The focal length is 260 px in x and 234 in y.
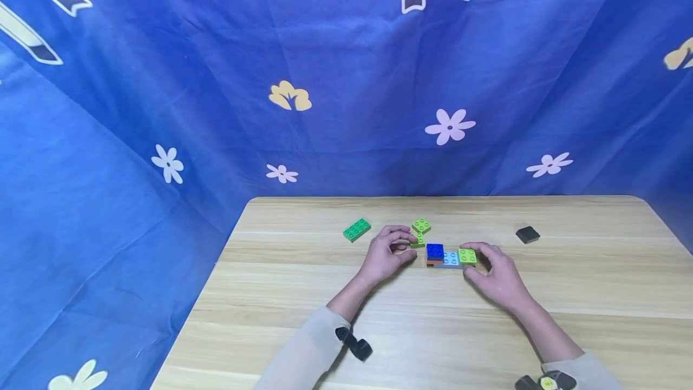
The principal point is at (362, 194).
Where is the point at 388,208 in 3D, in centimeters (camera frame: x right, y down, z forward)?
(6.8, 4.2, 66.8)

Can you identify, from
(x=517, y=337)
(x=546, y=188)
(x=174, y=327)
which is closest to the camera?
(x=517, y=337)

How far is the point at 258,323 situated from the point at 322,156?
39.2 centimetres

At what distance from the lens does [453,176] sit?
0.609m

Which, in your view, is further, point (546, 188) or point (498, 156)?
point (546, 188)

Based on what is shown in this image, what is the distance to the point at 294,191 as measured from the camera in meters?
0.693

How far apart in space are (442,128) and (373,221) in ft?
0.974

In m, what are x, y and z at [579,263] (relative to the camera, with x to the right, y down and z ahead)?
(0.450, 0.159, 0.529)

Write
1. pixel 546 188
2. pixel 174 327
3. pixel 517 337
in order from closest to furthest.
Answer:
pixel 517 337 → pixel 174 327 → pixel 546 188

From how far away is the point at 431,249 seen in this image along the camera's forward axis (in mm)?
513

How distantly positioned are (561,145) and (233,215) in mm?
777

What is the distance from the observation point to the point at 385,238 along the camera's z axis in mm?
529

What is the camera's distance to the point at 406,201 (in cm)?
67.5

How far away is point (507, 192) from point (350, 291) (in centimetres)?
48.6

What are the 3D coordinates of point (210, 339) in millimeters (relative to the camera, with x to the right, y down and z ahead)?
(-287, 306, 483)

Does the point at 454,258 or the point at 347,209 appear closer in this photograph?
the point at 454,258

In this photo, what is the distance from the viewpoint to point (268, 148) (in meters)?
0.555

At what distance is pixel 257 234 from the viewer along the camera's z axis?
0.635 m

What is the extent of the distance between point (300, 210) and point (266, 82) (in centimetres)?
37.7

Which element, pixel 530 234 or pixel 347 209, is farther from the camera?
pixel 347 209

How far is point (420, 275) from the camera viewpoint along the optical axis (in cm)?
53.4

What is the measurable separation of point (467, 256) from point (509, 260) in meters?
0.074

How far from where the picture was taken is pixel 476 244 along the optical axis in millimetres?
511
